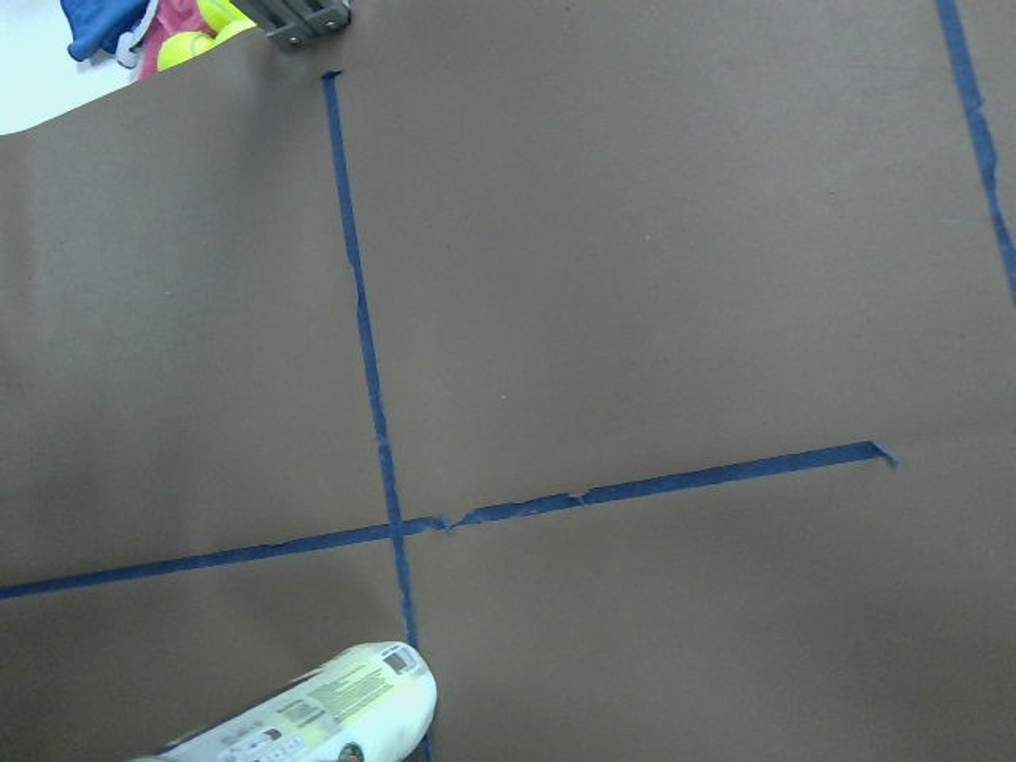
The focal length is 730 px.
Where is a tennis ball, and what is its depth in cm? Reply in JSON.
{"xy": [181, 46], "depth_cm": 67.8}
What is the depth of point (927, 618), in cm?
39.9
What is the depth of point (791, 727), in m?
0.417
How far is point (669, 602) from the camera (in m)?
0.445
